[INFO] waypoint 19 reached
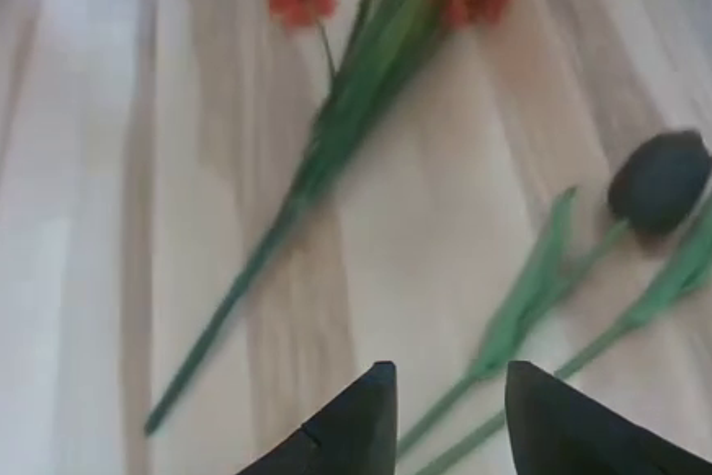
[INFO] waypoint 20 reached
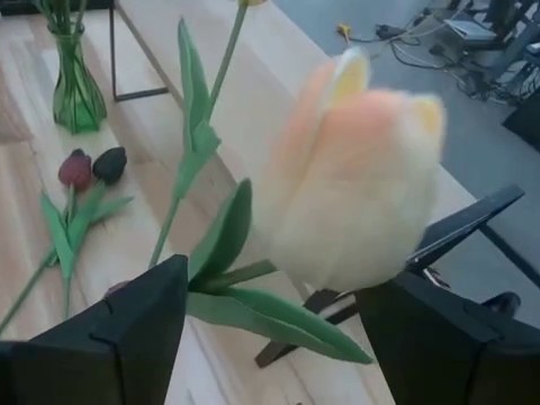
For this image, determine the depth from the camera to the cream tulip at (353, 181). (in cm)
7.1 centimetres
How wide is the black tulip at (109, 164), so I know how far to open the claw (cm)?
4.5 centimetres
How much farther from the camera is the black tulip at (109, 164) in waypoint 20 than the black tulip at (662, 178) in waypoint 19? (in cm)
19.9 centimetres
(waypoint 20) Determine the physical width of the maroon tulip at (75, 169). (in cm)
4.1 centimetres
